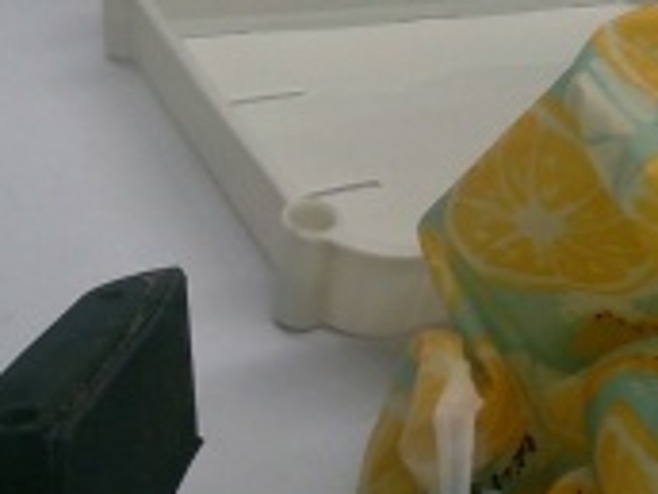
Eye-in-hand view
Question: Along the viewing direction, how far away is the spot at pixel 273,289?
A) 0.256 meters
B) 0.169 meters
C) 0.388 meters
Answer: A)

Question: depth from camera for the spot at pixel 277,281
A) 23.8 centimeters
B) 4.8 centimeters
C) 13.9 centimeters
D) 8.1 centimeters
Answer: A)

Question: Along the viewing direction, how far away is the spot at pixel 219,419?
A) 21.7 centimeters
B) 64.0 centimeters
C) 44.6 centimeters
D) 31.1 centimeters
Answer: A)

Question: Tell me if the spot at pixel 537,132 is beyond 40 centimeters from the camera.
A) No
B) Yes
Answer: A)

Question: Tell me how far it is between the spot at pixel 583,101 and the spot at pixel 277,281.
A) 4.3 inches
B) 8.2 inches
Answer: A)

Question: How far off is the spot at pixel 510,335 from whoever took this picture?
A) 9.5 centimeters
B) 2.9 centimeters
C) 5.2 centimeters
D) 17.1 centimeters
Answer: D)

